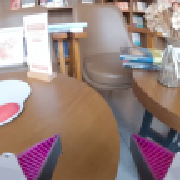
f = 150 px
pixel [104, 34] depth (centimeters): 110
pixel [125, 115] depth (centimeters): 122
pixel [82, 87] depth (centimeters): 44
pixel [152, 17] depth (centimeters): 33
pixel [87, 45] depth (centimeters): 106
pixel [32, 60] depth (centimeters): 48
